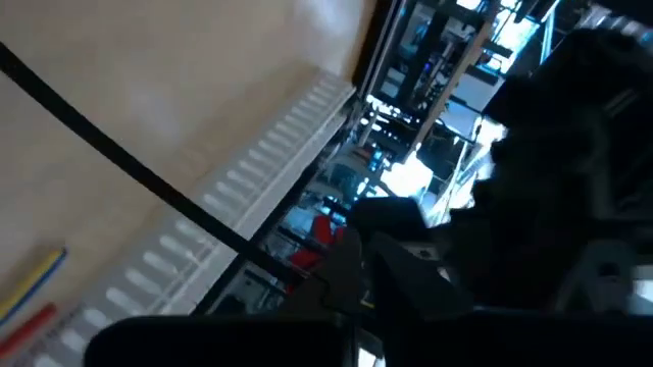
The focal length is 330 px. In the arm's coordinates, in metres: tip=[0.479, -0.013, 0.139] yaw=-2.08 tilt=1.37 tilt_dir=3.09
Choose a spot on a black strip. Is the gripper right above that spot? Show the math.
Black strip: at (16, 70)
Spot straight below the gripper: (40, 92)
Gap right in the picture: about 0.004 m
Gap up in the picture: about 0.010 m
Picture right, in the arm's axes = (cos(yaw), sin(yaw)) = (cos(-2.08), sin(-2.08)) = (-0.487, -0.873)
Picture up, in the arm's axes = (-sin(yaw), cos(yaw)) = (0.873, -0.487)
Move = gap right * picture right + gap up * picture up = 0.004 * (-0.487, -0.873) + 0.010 * (0.873, -0.487) = (0.007, -0.008) m
Target = tip + move = (0.479, -0.013) + (0.007, -0.008) = (0.486, -0.021) m
Distance to move = sqrt(0.007^2 + (-0.008)^2) = 0.011 m
Lined up (within 0.02 m)? 0.011 < 0.02, so yes
